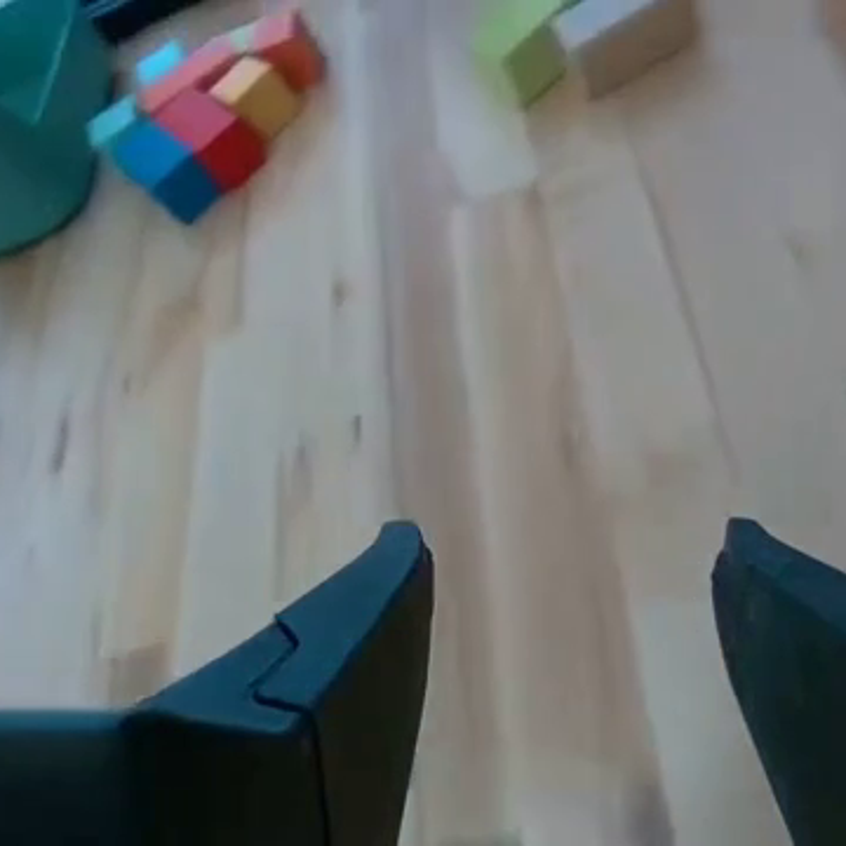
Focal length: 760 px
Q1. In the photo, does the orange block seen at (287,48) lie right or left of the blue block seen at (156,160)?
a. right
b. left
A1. a

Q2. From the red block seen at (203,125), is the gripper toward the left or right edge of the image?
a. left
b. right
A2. b

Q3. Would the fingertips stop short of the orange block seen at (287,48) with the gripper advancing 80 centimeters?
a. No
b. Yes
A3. a

